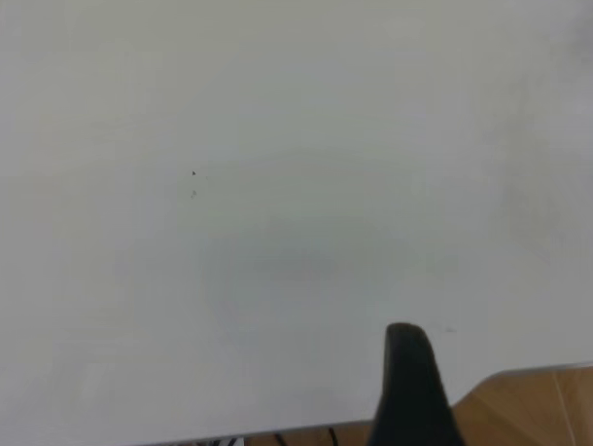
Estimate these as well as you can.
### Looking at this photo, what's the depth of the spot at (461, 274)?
Approximately 48.4 cm.

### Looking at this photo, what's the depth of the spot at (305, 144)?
Approximately 54.5 cm.

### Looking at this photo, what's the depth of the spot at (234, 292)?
Approximately 49.0 cm.

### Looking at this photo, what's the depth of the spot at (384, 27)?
Approximately 59.6 cm.

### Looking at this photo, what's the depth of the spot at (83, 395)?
Approximately 46.3 cm.

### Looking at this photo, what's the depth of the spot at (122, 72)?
Approximately 59.2 cm.

